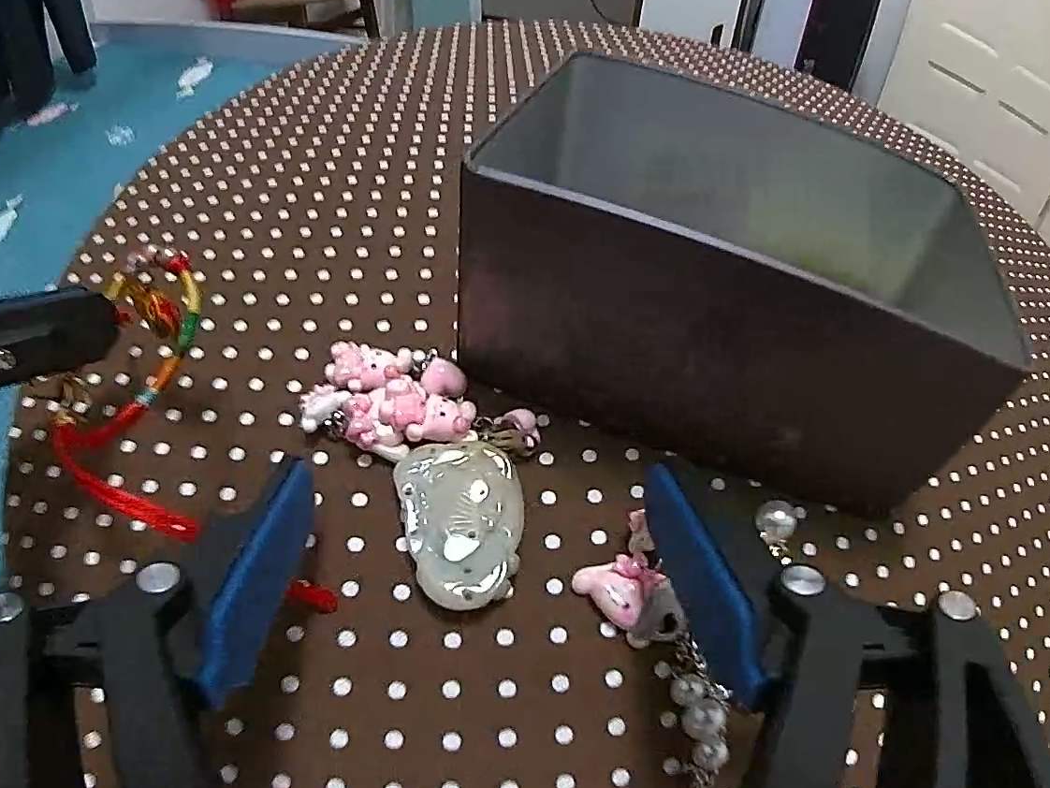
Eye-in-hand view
Question: Could you tell me the width of the jade pendant? [cm] Tell me briefly.
Answer: Something like 2.8 centimeters.

